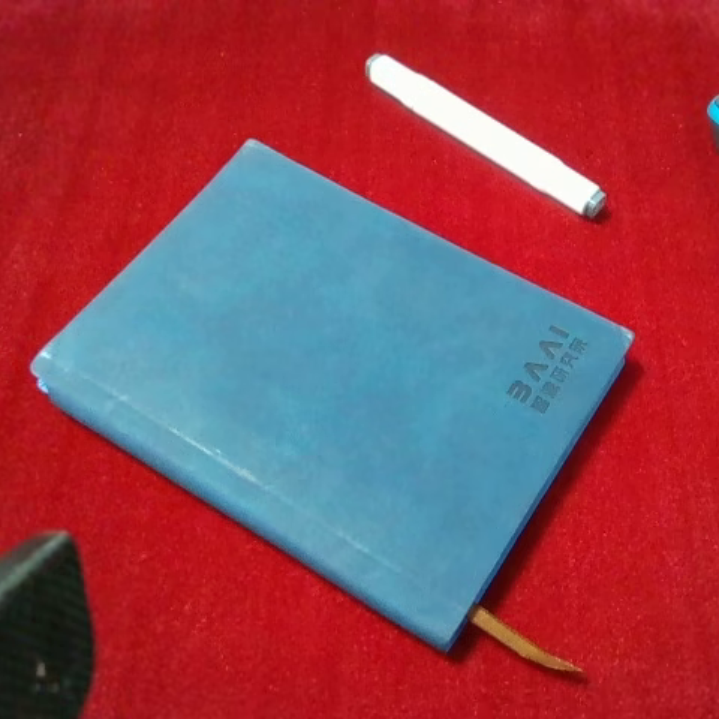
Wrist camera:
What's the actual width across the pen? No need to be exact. 2 cm.
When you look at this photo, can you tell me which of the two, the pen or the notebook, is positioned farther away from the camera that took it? The pen.
